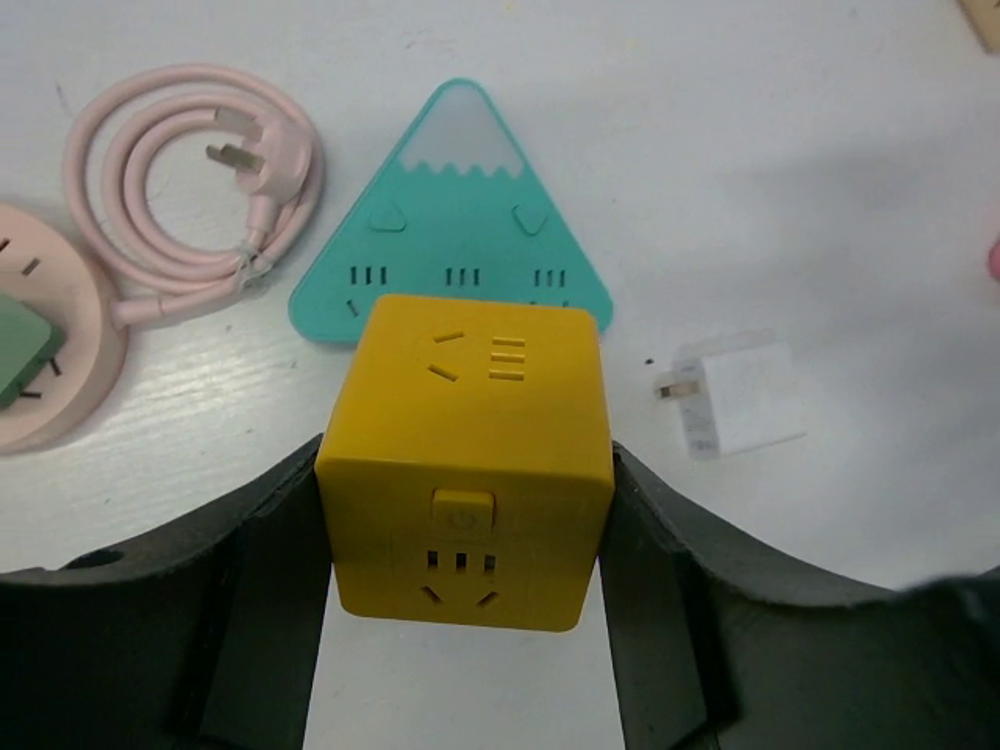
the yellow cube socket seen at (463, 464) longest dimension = 8 cm
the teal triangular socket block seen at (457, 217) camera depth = 27 cm
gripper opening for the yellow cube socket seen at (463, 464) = 6 cm
